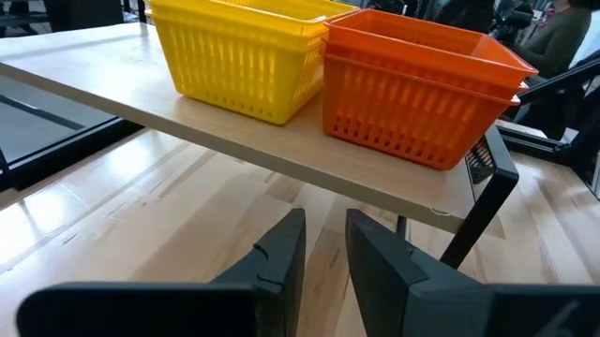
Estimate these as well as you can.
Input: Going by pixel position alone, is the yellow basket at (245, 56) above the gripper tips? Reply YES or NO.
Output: YES
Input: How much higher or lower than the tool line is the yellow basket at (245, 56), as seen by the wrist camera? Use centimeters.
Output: up 5.8 cm
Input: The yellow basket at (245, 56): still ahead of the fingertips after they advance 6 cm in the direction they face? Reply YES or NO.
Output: YES
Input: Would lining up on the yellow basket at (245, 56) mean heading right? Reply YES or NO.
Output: NO
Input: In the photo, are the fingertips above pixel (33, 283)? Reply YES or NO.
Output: YES
